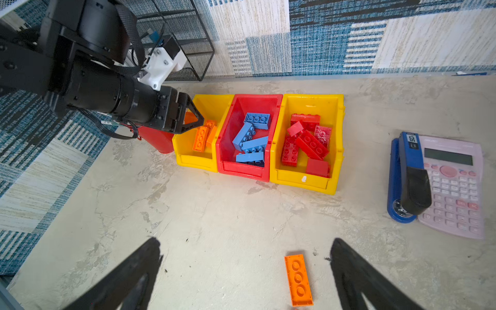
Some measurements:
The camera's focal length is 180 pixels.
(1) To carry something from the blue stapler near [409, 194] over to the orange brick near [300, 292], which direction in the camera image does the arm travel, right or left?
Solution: Left
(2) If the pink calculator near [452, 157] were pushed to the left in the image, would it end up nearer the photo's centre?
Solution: Yes
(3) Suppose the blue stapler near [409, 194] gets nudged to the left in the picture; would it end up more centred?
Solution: Yes
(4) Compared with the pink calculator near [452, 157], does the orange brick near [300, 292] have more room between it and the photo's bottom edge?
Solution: No
